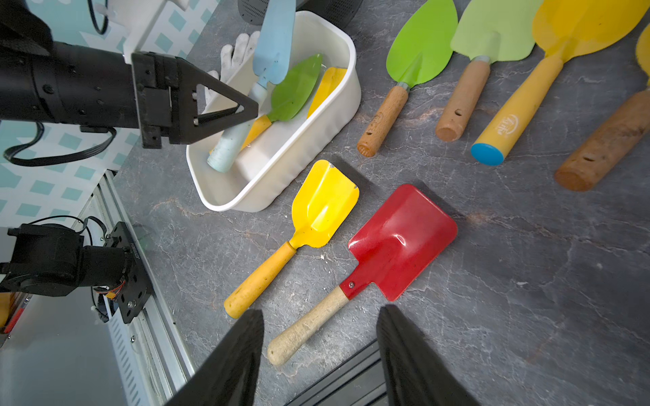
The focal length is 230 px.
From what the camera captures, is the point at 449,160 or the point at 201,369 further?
the point at 449,160

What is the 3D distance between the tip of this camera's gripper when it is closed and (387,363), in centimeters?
2.8

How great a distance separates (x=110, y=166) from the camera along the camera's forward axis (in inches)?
23.43

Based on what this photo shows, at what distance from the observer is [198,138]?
21.5 centimetres

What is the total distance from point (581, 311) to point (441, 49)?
0.253 meters

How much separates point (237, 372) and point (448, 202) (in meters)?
0.219

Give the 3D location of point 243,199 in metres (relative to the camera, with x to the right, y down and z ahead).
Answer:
(-0.088, 0.003, 0.263)

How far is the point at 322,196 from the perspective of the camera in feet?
0.887

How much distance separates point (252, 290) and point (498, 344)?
0.765 feet

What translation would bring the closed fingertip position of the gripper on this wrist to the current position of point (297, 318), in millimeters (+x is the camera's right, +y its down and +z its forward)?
(-27, 79, 162)

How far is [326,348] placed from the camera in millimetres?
235

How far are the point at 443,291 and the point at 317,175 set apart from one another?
168 mm

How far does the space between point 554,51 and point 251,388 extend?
1.050ft

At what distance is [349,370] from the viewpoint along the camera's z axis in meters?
0.204

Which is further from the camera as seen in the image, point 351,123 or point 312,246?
point 351,123

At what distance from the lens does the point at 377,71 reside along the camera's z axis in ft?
0.966

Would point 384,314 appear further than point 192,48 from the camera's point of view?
No

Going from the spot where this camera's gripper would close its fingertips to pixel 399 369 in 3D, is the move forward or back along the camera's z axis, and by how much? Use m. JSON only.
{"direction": "back", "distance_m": 0.025}

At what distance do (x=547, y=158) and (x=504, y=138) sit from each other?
0.049m

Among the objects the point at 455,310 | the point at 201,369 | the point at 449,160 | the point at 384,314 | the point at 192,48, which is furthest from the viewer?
the point at 192,48

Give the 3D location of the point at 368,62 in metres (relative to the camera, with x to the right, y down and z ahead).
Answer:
(0.065, -0.167, 0.304)

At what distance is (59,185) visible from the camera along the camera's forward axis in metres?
0.544

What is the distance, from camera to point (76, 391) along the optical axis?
39.9 cm

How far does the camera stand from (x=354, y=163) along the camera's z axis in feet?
0.905

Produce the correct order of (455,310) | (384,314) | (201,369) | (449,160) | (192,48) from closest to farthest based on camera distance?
1. (201,369)
2. (384,314)
3. (455,310)
4. (449,160)
5. (192,48)

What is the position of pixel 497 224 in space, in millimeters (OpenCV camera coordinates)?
(154, 22, 197)

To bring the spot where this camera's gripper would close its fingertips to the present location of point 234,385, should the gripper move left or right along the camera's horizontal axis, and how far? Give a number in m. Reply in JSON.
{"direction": "left", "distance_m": 0.024}
